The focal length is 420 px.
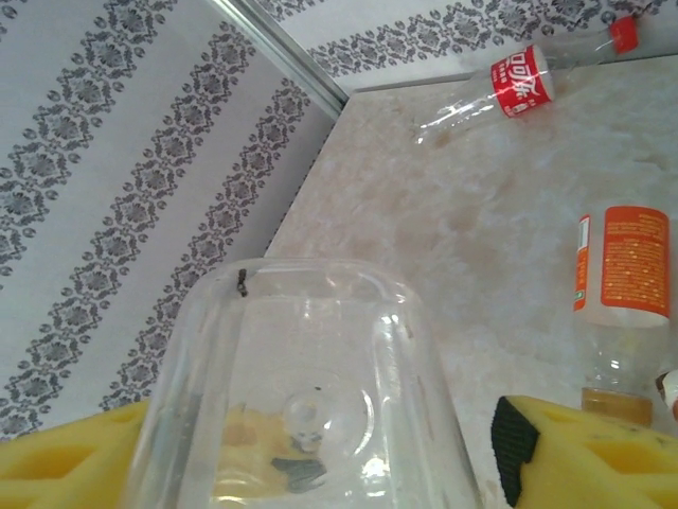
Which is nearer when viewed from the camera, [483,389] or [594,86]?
[483,389]

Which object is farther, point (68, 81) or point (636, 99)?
point (68, 81)

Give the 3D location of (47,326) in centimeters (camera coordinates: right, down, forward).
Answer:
(-43.0, 9.9, 60.6)

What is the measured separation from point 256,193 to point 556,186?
0.509 m

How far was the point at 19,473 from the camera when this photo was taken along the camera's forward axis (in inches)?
2.51

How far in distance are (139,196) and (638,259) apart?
25.07 inches

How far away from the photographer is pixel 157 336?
2.323 ft

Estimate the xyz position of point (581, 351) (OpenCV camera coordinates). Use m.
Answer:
(0.196, 0.075, 0.334)

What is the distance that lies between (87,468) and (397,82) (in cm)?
69.7

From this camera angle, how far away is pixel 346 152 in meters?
0.690

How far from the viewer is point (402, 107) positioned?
0.637 m

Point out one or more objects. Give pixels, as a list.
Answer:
- clear bottle [307,392]

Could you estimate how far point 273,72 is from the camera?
730 millimetres

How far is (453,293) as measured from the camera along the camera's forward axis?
17.27 inches

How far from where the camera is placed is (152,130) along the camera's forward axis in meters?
0.634

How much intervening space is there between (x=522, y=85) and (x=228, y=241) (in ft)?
1.725

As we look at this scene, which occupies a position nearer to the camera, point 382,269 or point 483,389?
point 483,389

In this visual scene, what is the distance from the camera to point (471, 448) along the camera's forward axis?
0.359 metres
